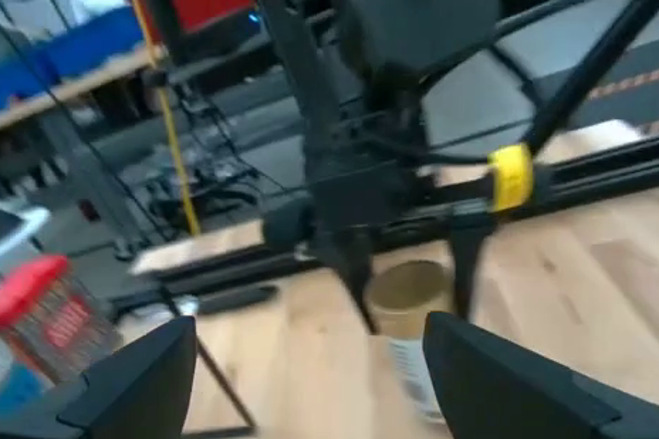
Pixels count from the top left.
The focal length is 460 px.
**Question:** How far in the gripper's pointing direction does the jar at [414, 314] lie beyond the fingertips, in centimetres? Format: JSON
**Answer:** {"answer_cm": 16.5}

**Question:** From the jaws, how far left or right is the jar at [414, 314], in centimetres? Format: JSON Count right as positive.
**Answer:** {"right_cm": 7.7}

